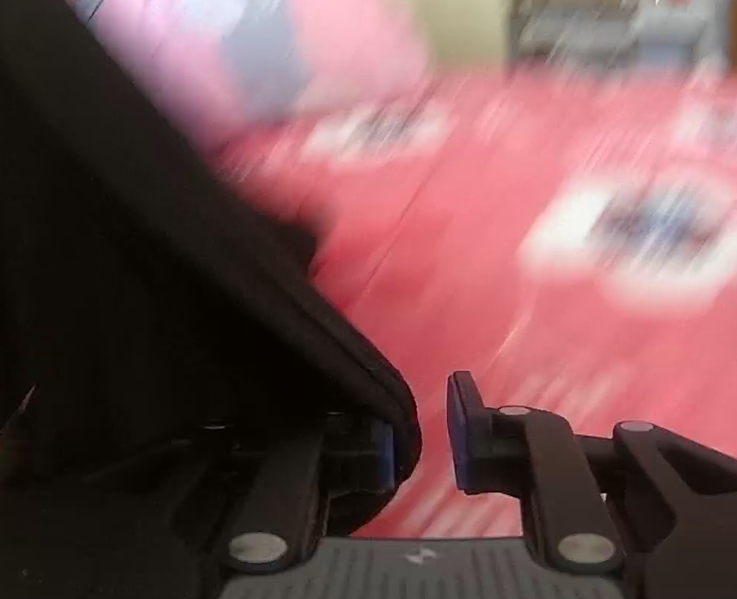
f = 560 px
(1) How far are point (452, 29) and point (501, 458) from each other? (Unit: centimeters) No need to be exact.
Solution: 225 centimeters
(2) what depth is the red patterned bedsheet near (486, 212) at
(Unit: centimeters) No need to be exact. Don't guess: give NOT_FOUND if it isn't shown.
Solution: 59 centimeters
